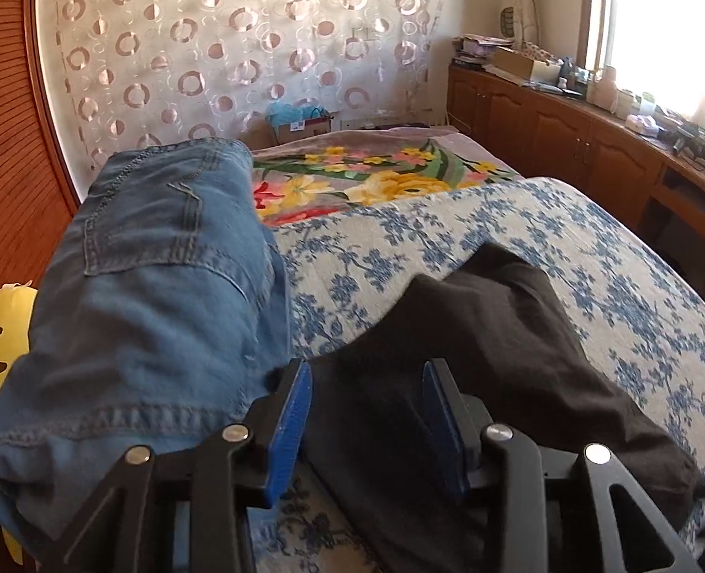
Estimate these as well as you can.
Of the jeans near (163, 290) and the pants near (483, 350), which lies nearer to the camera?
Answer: The jeans.
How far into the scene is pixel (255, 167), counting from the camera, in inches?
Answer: 43.9 inches.
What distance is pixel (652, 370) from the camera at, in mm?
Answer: 201 millimeters.
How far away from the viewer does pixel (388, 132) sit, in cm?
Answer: 127.9 centimeters.
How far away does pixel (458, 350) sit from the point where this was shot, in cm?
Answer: 19.0 centimeters.
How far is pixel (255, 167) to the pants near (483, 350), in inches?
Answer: 44.0 inches.
